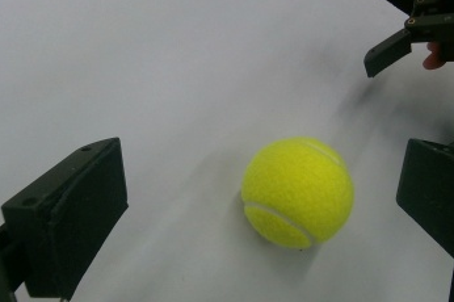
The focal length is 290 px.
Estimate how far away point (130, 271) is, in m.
0.161
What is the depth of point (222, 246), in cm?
18.0
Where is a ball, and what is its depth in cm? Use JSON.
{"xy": [297, 191], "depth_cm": 14.4}
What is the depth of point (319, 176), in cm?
14.5
